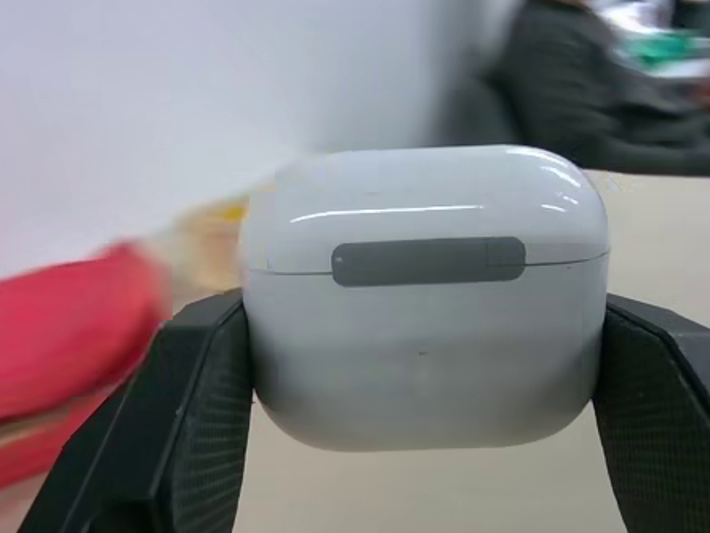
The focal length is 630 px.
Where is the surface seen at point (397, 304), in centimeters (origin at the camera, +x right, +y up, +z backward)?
(0.6, -0.5, -8.3)

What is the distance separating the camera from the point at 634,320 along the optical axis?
0.084m

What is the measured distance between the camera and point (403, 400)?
87 millimetres

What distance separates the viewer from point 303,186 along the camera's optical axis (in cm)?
8.6

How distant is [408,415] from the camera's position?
0.288 feet

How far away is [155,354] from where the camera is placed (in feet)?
0.251

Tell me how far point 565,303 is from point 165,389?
51mm

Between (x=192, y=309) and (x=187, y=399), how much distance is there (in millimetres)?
25

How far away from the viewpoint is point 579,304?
0.083 meters

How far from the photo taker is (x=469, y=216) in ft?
0.265

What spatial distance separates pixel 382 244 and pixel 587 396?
3.8 centimetres

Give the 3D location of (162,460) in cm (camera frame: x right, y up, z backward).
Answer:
(-1.8, -1.9, -6.1)

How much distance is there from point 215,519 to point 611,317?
0.195 feet

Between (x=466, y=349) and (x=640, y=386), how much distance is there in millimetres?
23

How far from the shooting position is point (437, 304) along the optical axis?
8.3cm

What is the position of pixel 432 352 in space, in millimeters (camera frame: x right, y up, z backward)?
(10, -12, -84)

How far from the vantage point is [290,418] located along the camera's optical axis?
9.2 cm

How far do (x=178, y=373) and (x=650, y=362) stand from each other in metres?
0.057
